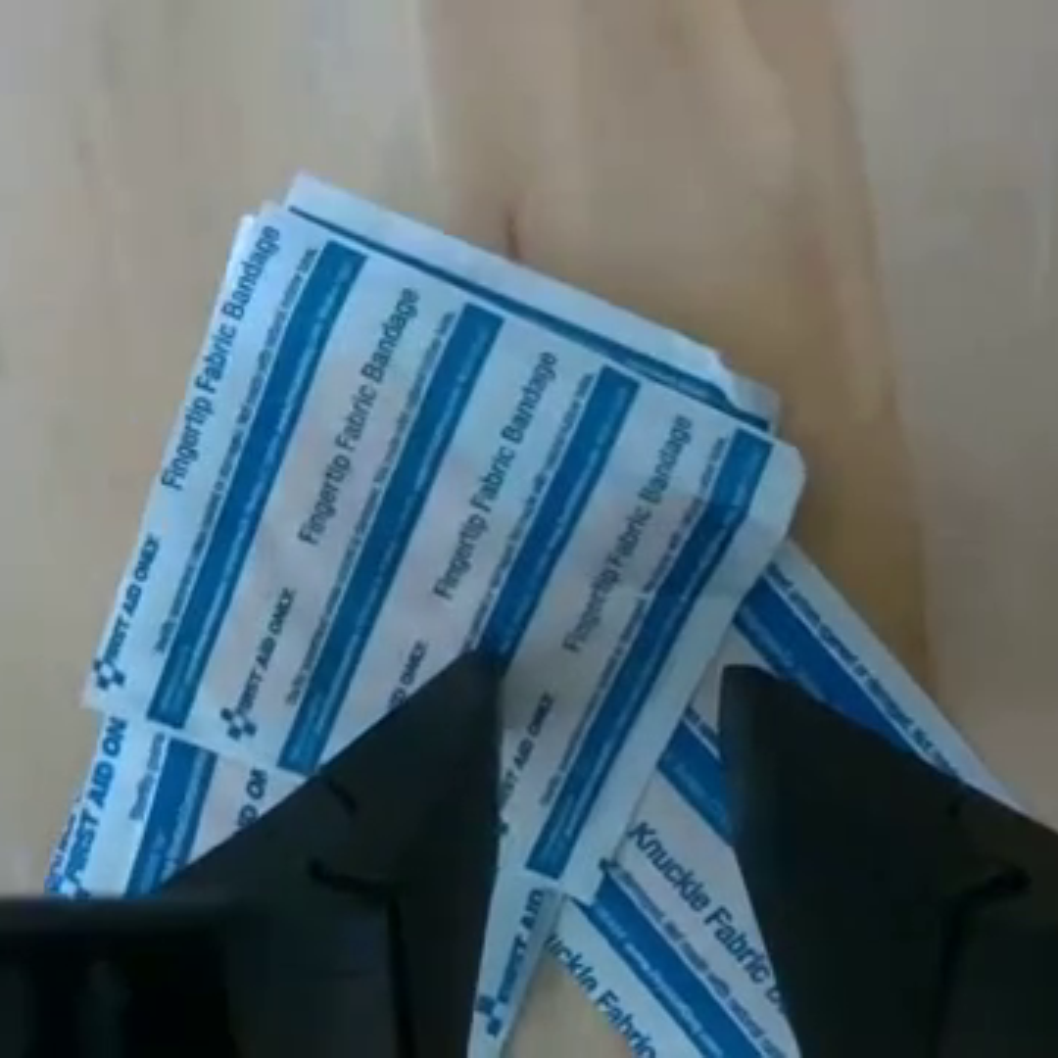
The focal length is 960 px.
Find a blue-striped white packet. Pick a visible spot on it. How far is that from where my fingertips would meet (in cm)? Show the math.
Where the fingertips would meet: at (611, 705), depth ~ 11.0 cm
Blue-striped white packet: at (451, 483), depth ~ 10.3 cm
Forward = object depth - fingertip depth = 10.3 - 11.0 = -0.7 cm
Right of the fingertips ~ -1.8 cm
Down from the fingertips ~ -2.5 cm
Distance = sqrt(forward**2 + right**2 + down**2) = sqrt((-0.7)**2 + (-1.8)**2 + (-2.5)**2) = 3.2 cm
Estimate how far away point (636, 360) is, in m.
0.100
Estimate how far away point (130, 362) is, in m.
0.110
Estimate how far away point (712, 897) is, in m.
0.110
